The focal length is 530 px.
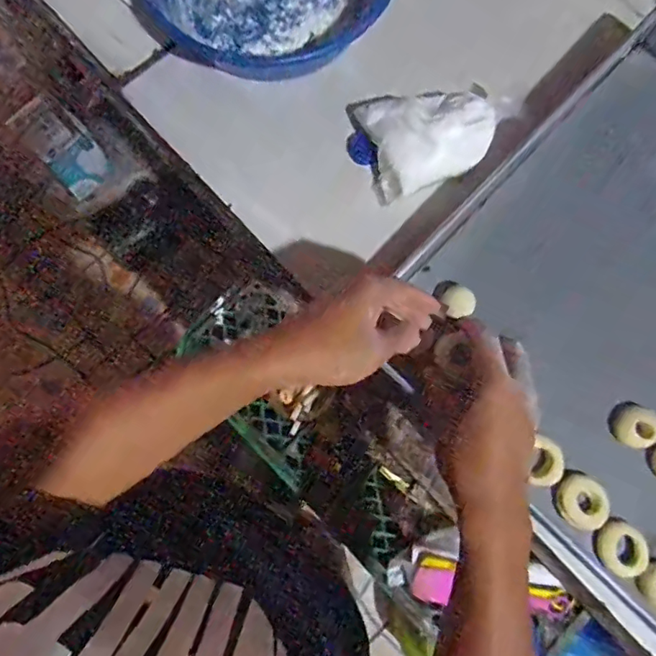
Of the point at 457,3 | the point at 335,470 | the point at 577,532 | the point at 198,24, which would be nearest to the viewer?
the point at 577,532

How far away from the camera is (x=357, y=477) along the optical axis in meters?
0.66

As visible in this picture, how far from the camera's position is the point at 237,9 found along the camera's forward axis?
0.58m

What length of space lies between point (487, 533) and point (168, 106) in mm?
560

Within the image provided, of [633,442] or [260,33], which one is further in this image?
[260,33]

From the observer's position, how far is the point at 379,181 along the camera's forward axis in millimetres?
545

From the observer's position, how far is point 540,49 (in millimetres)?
751

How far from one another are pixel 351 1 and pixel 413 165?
0.735 ft

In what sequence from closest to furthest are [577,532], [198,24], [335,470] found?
[577,532] → [198,24] → [335,470]

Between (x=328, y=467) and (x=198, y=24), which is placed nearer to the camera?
(x=198, y=24)

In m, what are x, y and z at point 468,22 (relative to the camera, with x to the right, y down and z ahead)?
(0.204, -0.443, 0.765)

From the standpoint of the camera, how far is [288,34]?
57.6 centimetres

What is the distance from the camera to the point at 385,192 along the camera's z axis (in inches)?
21.39

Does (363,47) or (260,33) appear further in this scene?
(363,47)

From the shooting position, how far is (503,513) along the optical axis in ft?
1.27

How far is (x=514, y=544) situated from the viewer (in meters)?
0.38

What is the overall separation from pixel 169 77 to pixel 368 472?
1.707 ft

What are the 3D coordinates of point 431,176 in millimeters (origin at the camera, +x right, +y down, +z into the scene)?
(103, -151, 524)

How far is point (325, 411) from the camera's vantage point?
0.67 meters

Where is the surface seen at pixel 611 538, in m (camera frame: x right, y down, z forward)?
(0.259, 0.193, 0.483)

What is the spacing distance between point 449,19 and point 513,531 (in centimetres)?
71.1

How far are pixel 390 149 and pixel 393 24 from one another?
39.1cm

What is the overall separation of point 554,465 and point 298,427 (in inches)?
11.97
